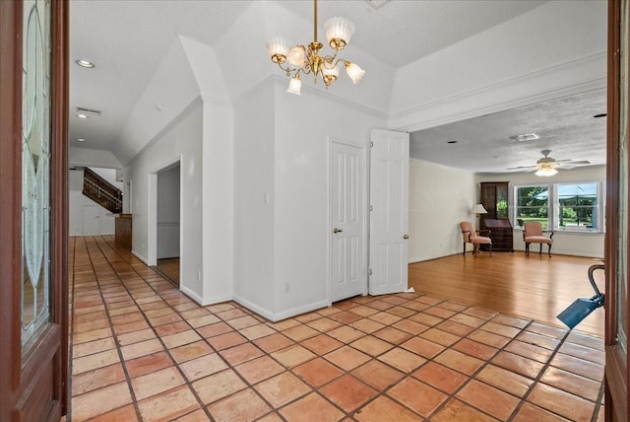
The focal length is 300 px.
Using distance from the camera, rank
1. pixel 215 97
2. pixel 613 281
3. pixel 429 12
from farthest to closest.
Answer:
pixel 215 97, pixel 429 12, pixel 613 281

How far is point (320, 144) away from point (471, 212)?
24.7 ft

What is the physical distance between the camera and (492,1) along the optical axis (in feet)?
8.60

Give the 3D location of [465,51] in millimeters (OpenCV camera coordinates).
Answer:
(1634, -1730, 3246)

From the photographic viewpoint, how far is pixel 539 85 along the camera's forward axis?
2965mm

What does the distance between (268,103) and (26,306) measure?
2718 millimetres

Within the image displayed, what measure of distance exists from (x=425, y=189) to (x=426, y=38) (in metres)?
5.03

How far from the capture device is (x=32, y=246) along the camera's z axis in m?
1.16

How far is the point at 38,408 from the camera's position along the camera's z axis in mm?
1133

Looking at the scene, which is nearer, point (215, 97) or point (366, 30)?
point (366, 30)

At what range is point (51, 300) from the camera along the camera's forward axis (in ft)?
4.50

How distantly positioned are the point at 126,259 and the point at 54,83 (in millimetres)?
6648

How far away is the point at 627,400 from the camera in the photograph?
81cm

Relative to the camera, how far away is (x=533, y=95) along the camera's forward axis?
9.91ft

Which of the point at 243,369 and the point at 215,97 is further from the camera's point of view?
the point at 215,97

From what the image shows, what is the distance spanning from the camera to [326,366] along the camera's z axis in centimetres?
229

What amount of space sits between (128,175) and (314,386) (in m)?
9.19

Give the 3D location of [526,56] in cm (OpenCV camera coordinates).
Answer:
(209, -152, 295)

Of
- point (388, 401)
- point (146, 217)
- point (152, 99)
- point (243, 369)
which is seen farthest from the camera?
point (146, 217)

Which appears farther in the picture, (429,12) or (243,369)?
(429,12)

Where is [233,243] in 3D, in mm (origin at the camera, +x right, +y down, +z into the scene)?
(-1061, 418, 3896)

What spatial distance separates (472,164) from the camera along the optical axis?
8.09 metres

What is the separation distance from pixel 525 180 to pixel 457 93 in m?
7.62
